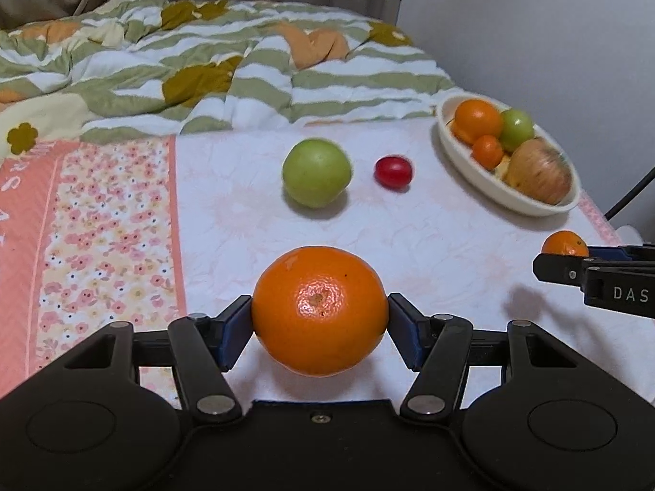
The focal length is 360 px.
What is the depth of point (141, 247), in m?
0.230
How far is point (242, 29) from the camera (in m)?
0.882
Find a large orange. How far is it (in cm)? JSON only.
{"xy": [321, 307], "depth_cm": 12.9}
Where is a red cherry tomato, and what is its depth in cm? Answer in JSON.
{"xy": [392, 169], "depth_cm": 30.6}
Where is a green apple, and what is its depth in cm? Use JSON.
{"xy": [315, 169], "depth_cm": 25.5}
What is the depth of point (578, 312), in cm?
26.8
